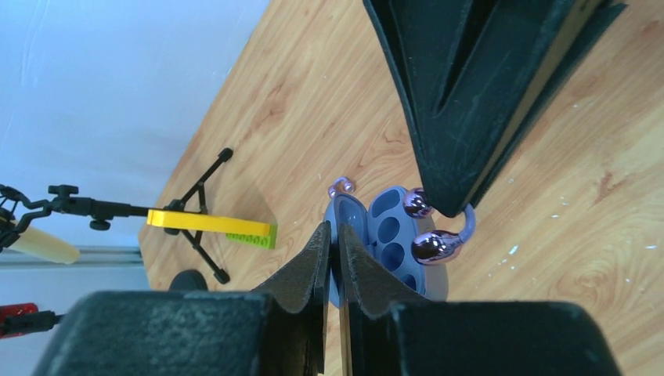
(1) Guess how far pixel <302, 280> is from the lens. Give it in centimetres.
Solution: It's 8.5 centimetres away.
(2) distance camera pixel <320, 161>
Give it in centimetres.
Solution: Somewhere near 40.3 centimetres.
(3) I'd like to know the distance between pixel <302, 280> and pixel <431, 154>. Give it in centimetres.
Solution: 6.4 centimetres or so.
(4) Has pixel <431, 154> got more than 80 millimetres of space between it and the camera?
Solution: yes
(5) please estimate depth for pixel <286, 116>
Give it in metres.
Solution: That's 0.454 metres.
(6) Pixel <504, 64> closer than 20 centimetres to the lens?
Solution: yes
